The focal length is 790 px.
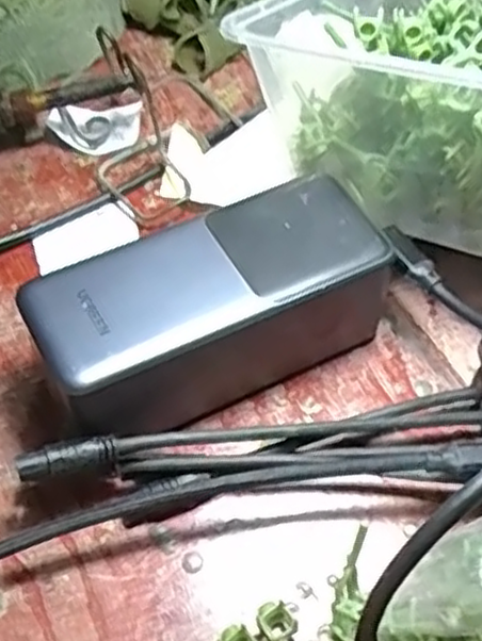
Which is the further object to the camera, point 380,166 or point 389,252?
point 380,166

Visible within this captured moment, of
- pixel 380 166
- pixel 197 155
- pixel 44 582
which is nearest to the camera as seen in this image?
pixel 44 582

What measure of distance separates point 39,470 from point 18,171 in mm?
177

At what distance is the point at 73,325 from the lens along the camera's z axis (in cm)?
26.5

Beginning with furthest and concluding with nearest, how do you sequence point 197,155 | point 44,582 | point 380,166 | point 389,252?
point 197,155 > point 380,166 > point 389,252 > point 44,582

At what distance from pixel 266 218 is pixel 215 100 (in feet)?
0.456

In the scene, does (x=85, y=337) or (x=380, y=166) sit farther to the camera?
(x=380, y=166)

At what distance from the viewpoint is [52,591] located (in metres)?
0.261

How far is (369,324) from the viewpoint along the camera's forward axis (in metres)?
0.319

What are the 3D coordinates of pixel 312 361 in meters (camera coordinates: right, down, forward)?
(0.028, 0.016, 0.315)

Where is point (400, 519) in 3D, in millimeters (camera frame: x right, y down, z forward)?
(57, 71, 281)

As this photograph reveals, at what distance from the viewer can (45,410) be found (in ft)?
0.987

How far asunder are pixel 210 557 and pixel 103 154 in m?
0.212

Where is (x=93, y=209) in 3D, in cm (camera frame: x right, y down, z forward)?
(-6.8, -5.1, 37.0)

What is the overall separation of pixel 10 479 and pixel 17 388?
40mm

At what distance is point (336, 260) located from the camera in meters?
0.286

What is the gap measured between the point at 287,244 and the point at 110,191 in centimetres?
12.0

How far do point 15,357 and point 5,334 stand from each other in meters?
0.012

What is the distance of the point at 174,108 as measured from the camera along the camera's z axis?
1.377 feet

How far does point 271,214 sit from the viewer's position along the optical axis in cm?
30.0

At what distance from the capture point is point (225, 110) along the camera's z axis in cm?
41.1

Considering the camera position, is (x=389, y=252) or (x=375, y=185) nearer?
(x=389, y=252)

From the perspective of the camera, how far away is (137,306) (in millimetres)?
271
